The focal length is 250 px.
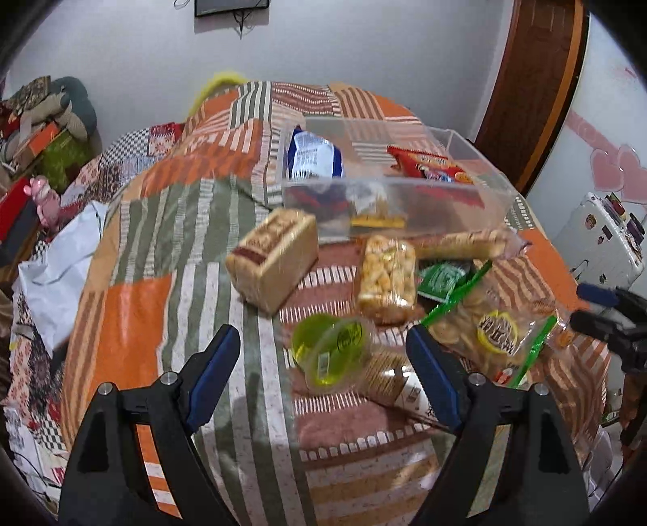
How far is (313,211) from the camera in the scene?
215mm

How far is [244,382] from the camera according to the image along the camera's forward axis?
0.489 feet

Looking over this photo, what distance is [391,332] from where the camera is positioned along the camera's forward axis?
184 millimetres

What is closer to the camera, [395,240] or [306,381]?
[306,381]

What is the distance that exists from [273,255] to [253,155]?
32.5cm

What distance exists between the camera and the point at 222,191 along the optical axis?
0.271m

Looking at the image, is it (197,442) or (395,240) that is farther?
(395,240)

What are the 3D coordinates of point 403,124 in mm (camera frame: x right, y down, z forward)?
(109, -187, 292)

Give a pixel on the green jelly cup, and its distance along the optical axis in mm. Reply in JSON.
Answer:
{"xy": [331, 348], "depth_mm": 139}

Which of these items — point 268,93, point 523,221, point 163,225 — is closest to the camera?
point 163,225

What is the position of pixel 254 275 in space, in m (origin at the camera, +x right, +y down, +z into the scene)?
(-0.046, 0.009, 0.159)

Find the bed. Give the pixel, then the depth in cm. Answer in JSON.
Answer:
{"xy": [133, 307], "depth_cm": 19.6}

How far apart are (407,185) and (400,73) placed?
1724 mm

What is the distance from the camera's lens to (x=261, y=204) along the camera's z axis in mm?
271

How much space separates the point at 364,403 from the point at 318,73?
1.642 m

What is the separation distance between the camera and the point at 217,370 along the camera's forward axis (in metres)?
0.081

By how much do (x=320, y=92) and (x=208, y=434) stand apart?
82.0 centimetres

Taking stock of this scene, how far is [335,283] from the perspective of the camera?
0.704 ft

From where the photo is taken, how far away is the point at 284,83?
59.5cm
